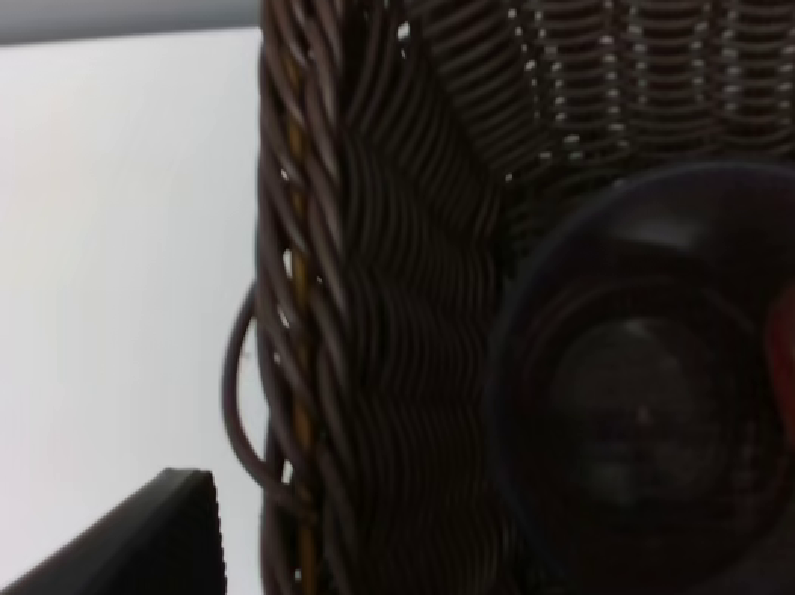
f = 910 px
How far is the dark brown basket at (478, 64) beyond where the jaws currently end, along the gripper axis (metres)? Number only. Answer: 0.095
